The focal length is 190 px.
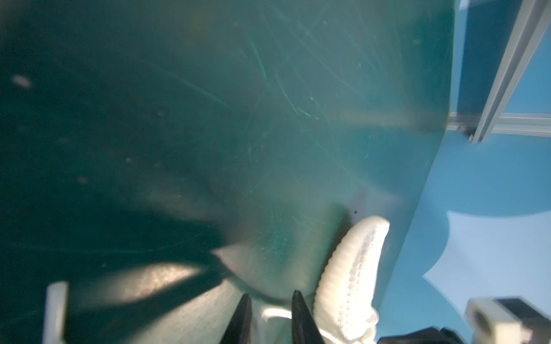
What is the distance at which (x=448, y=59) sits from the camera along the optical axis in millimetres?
326

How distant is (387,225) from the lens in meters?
0.198

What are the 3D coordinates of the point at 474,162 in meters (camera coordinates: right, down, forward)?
(0.595, -0.066, 0.565)

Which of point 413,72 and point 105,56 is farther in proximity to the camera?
point 413,72

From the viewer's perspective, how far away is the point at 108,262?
0.199ft

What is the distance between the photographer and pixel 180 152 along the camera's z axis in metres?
0.067

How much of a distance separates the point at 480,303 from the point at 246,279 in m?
0.249

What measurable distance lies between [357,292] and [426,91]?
0.944ft

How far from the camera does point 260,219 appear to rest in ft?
0.346

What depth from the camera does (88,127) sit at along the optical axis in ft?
0.162

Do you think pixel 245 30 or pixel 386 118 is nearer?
pixel 245 30

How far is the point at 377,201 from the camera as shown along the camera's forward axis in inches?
10.31

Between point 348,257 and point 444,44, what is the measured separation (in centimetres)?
32.7

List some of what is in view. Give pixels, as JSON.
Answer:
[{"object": "lace", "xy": [275, 312]}]

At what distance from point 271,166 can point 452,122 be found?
0.732 m

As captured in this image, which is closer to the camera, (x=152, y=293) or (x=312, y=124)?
(x=152, y=293)

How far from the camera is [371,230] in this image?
0.182 metres

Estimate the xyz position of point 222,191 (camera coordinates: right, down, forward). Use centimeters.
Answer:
(-2.1, 0.3, 8.3)
